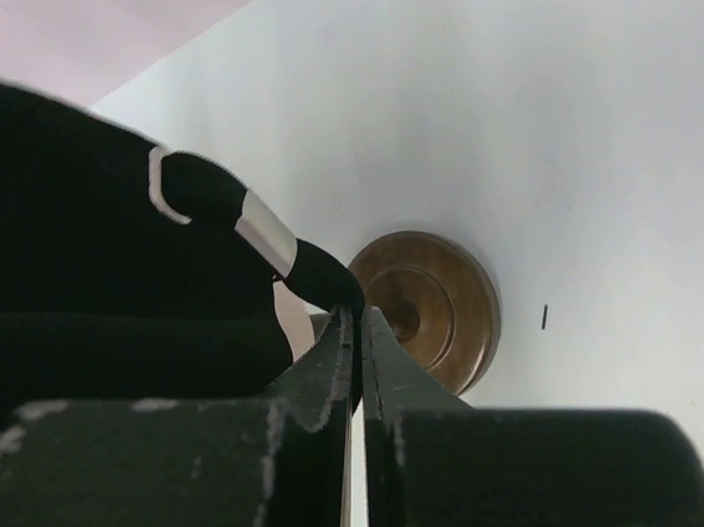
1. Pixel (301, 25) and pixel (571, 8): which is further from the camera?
pixel (301, 25)
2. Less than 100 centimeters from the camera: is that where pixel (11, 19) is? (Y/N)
Y
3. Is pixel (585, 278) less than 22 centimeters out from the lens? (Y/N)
N
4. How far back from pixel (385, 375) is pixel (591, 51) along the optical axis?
27.4 centimeters
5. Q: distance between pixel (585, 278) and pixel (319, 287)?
28.2 centimeters
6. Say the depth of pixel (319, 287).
15.6 centimeters
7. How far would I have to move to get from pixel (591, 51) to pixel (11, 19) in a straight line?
62.4 centimeters
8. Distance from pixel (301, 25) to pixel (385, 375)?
53.1 centimeters
